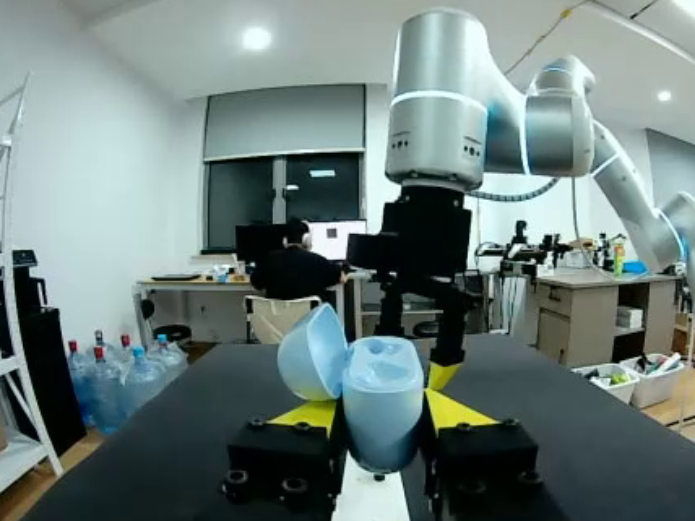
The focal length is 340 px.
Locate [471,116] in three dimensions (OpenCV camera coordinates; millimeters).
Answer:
(107, -129, 269)

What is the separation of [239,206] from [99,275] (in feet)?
5.070

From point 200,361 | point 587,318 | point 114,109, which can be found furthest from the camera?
point 114,109

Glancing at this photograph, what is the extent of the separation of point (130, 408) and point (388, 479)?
163.8 centimetres

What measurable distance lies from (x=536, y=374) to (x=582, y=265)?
91.81 inches

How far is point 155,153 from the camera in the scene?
2.621 metres

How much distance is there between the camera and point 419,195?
295 mm

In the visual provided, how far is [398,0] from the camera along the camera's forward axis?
166.2 cm

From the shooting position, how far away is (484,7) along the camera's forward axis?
159.7 cm

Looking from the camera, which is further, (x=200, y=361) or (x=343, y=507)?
(x=200, y=361)

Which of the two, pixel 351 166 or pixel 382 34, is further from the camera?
pixel 351 166

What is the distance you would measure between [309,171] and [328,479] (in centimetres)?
321.8

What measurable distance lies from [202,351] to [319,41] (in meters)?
2.720

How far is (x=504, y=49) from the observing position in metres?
2.052

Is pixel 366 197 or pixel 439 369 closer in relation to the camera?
pixel 439 369

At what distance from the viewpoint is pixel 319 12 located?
1805 millimetres

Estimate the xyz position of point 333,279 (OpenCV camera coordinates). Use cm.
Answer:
(-8.9, 12.4, 219.2)

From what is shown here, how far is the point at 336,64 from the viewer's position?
8.350 ft

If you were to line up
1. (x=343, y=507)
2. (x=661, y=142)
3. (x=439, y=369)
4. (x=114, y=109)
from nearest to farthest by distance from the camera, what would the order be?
(x=343, y=507)
(x=439, y=369)
(x=114, y=109)
(x=661, y=142)

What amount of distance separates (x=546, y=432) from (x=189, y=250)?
3293 mm

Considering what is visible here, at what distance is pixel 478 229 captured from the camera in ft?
9.487

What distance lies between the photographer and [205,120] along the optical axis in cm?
307.1

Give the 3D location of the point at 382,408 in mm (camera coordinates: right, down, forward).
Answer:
(10, 45, 97)
